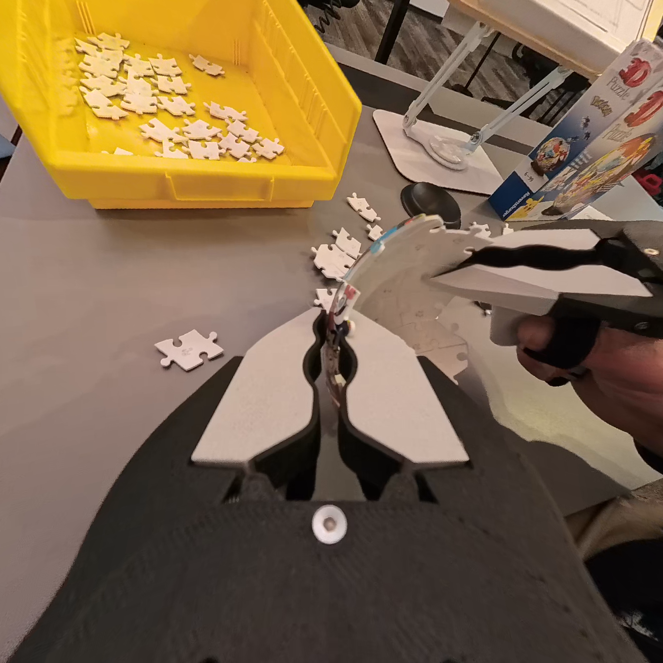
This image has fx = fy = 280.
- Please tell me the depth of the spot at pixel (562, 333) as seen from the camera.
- The spot at pixel (562, 333) sits about 16.1 centimetres away.
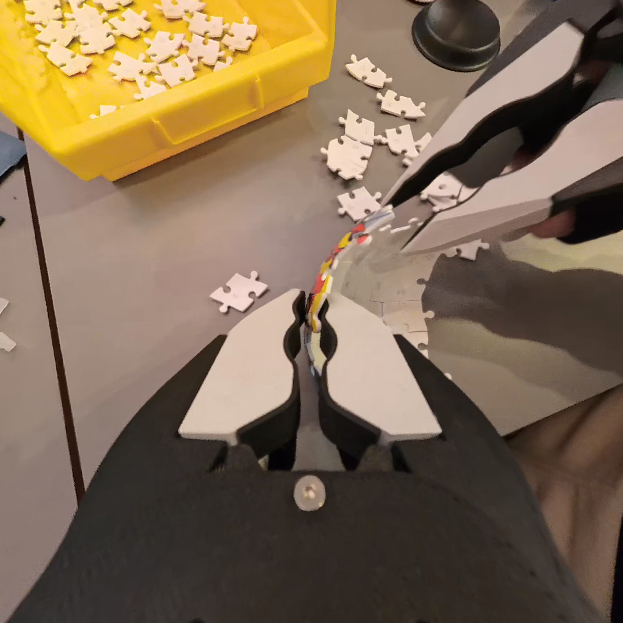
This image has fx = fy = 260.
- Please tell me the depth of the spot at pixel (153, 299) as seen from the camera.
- The spot at pixel (153, 299) sits about 19.5 centimetres away.
